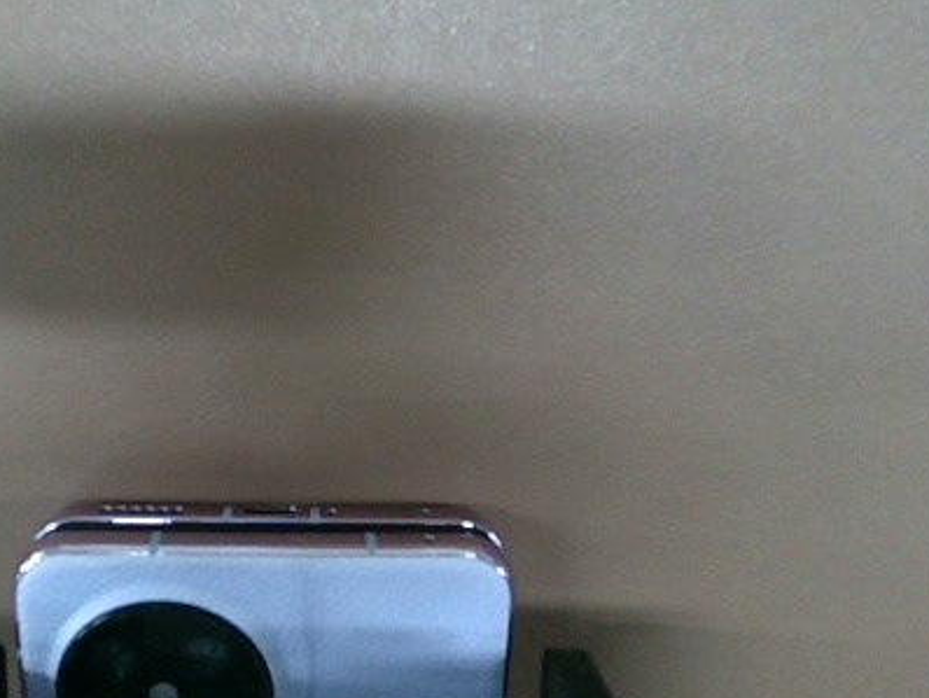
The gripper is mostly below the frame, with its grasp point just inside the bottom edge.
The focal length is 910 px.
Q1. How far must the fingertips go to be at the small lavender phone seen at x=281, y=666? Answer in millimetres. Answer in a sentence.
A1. Right now, the small lavender phone seen at x=281, y=666 is 32 mm from the gripper tips.

